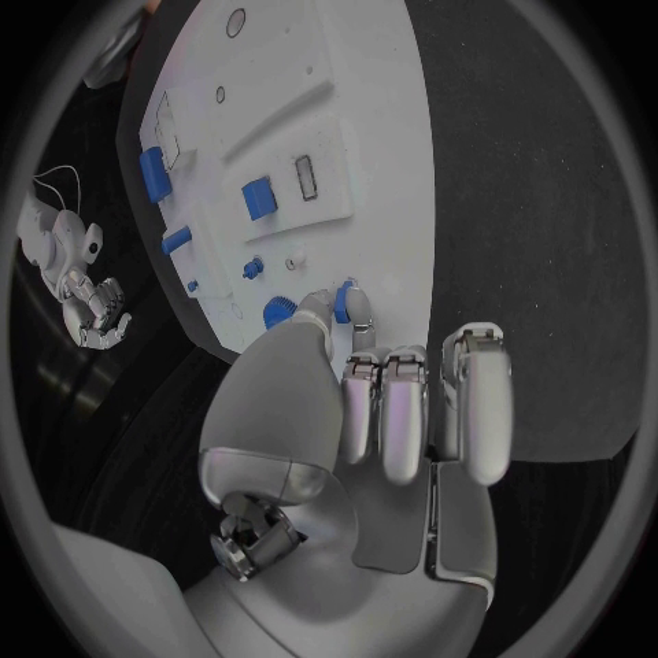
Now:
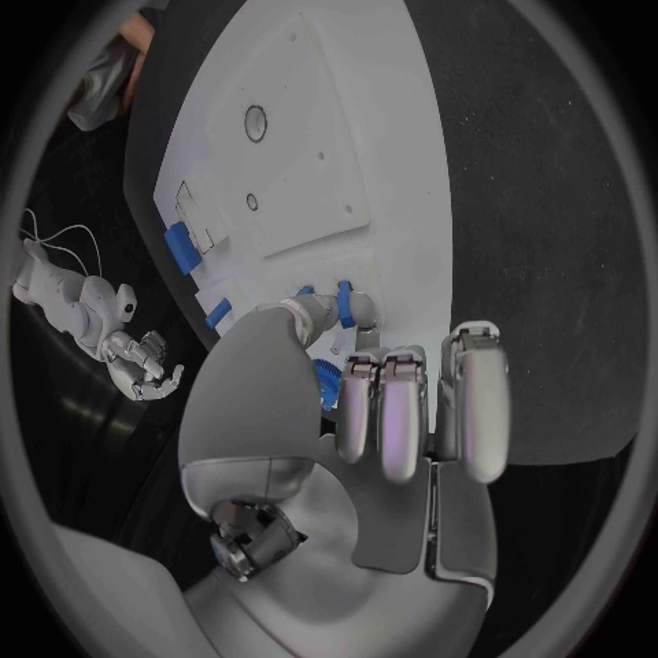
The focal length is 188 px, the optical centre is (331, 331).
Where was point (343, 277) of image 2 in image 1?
[301, 153]
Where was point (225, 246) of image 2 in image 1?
[192, 162]
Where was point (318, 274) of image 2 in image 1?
[275, 158]
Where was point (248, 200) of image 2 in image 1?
[217, 94]
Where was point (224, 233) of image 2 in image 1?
[192, 145]
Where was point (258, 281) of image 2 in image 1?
[219, 198]
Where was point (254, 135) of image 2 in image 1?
[232, 32]
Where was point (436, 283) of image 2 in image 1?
[413, 150]
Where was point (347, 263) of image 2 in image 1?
[305, 133]
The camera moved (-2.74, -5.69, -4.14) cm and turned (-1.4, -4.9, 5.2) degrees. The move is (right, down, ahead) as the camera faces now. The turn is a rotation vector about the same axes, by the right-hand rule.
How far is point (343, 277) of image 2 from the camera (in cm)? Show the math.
Same point in image 1: (301, 153)
Lens distortion: too large to triangulate
Depth by eye ≈ 13.6 cm
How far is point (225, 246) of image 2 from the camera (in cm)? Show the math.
Same point in image 1: (192, 162)
Lens distortion: too large to triangulate
Depth by eye ≈ 19.1 cm
